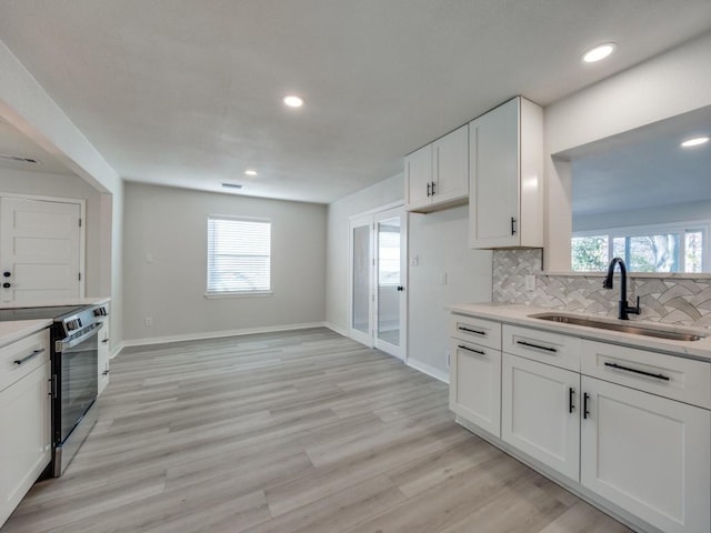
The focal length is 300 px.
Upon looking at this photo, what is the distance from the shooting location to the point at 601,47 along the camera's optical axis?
1.67 meters

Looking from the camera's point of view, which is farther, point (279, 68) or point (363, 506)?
point (279, 68)

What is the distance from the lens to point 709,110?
5.30 feet

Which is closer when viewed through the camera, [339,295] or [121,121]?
[121,121]

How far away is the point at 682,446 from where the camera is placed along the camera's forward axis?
1260 millimetres

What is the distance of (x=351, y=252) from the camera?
5.24 meters

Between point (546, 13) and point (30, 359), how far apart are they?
3.14 meters

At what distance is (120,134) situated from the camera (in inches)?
113

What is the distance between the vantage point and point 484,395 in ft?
6.94

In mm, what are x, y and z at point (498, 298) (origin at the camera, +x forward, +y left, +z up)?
(2684, -1268, -281)

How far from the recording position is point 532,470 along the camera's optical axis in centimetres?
188

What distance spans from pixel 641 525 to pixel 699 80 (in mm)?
2269

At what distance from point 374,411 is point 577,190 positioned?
3.72 meters

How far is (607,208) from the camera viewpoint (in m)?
4.65

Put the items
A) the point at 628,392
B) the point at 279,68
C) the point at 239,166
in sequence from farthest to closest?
the point at 239,166 > the point at 279,68 > the point at 628,392

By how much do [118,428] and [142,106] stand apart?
249 cm

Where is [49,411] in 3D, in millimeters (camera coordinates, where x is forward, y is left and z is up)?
(1749, 1771, -839)

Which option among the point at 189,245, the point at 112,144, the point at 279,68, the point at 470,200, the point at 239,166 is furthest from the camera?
the point at 189,245

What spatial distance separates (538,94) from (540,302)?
1.52 m

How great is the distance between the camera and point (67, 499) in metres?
1.61

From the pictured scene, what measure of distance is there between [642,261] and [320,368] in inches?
167

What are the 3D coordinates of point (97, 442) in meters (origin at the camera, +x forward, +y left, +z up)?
(2.12, 1.81, -1.24)

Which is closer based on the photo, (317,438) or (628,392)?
(628,392)
